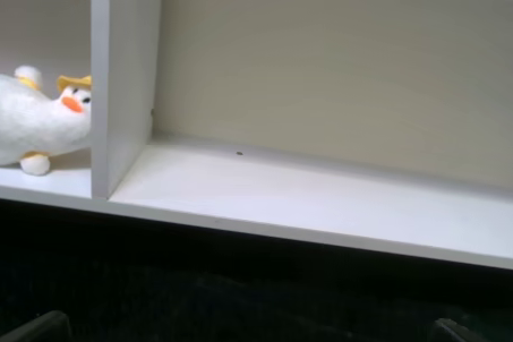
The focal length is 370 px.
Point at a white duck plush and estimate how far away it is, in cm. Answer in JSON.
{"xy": [18, 126], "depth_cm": 30.4}
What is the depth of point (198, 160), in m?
0.426
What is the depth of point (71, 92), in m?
0.322
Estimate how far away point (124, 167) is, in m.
0.346
